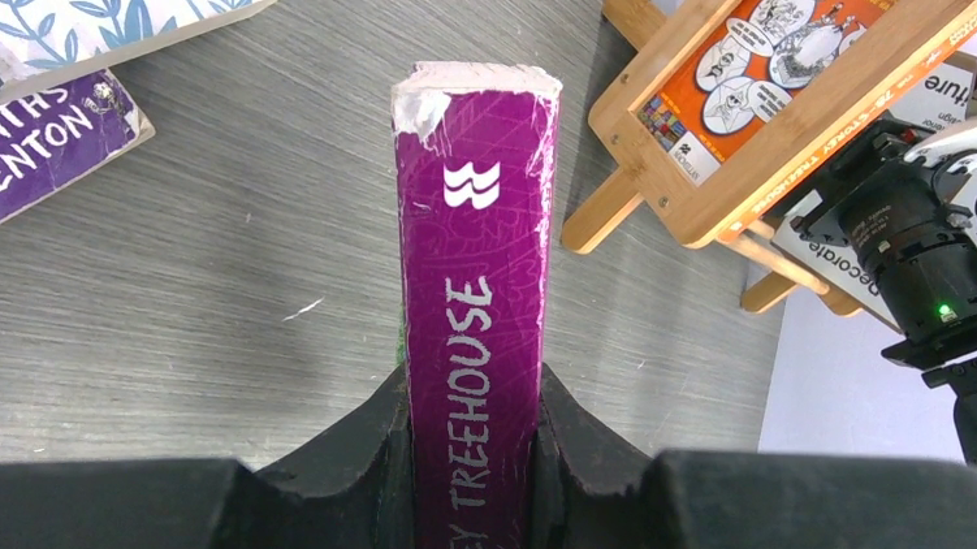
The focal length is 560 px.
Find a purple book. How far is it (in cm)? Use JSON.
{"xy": [475, 111], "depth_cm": 7.6}
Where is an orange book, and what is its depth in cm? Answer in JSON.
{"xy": [792, 26], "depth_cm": 34.1}
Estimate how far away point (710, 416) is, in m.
0.647
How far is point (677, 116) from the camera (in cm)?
39.2
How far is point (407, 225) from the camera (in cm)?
8.3
